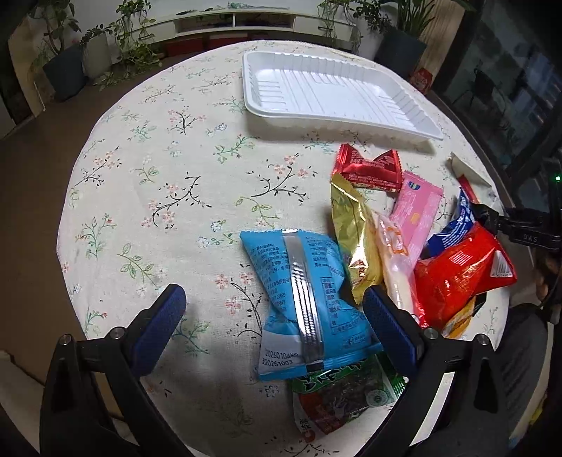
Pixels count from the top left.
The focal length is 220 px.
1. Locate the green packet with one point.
[344, 394]
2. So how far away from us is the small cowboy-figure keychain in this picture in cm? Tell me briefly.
I don't see the small cowboy-figure keychain anywhere in the frame.
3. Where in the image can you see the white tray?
[334, 95]
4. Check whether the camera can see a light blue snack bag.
yep
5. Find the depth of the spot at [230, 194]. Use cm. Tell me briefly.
Close to 18.2 cm.
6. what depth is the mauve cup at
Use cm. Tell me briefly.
I don't see any mauve cup in this image.
